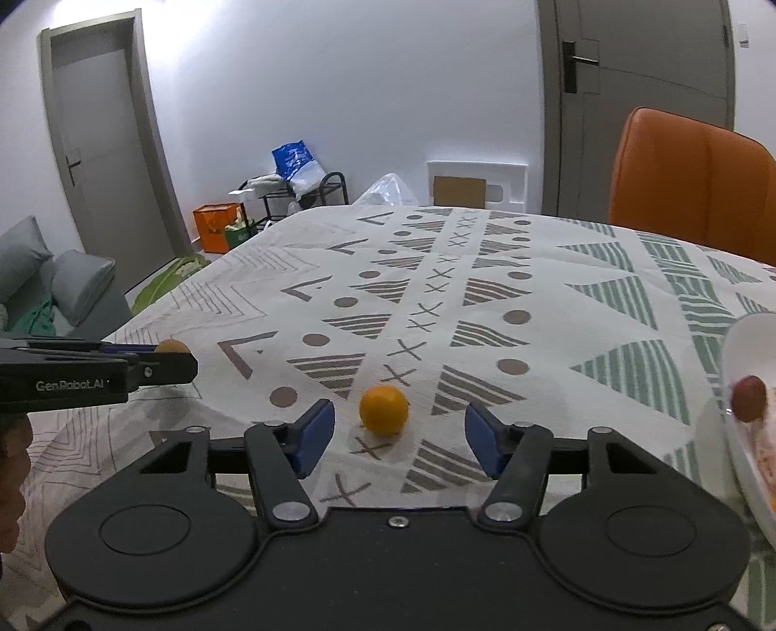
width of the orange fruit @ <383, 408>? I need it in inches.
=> 0.9
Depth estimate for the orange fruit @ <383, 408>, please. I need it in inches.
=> 6.7
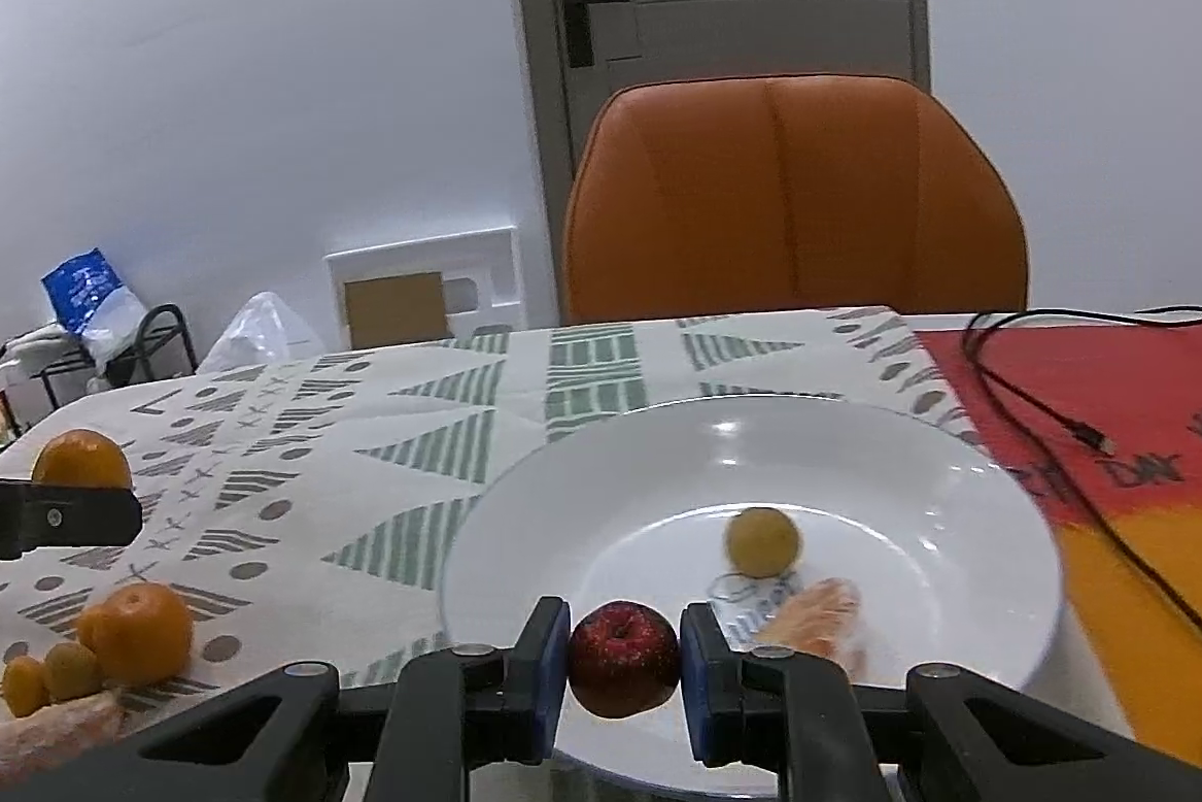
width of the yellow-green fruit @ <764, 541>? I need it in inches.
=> 1.1
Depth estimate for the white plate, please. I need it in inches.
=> 12.4
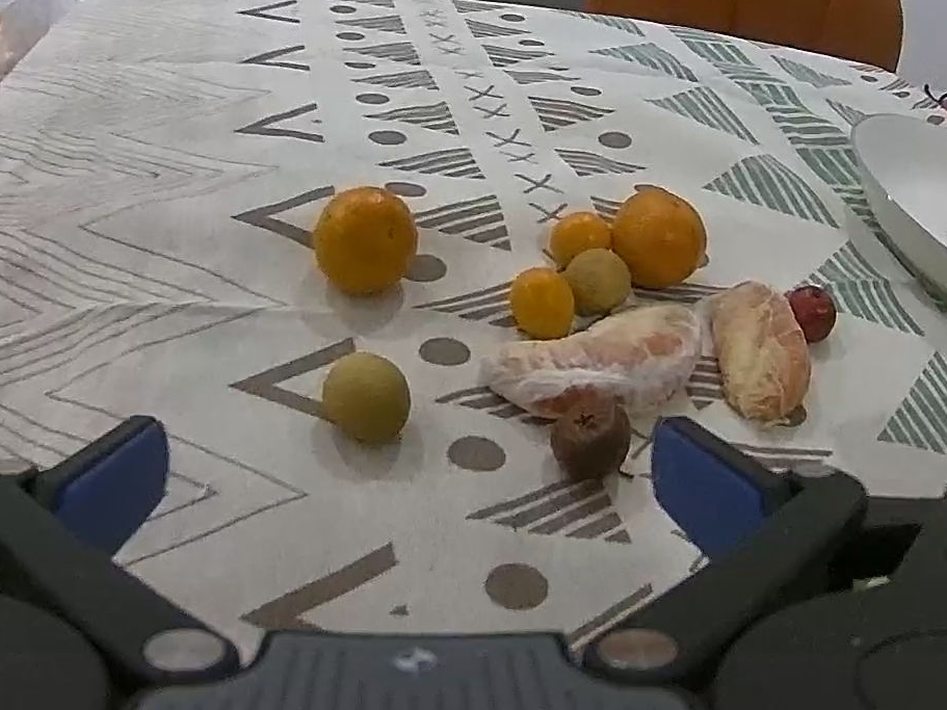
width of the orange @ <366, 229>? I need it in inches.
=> 1.5
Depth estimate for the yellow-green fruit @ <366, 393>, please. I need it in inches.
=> 9.1
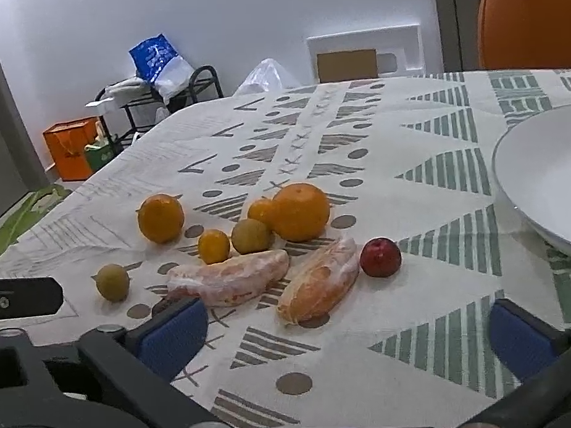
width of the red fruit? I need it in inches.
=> 1.0
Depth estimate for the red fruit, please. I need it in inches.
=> 10.9
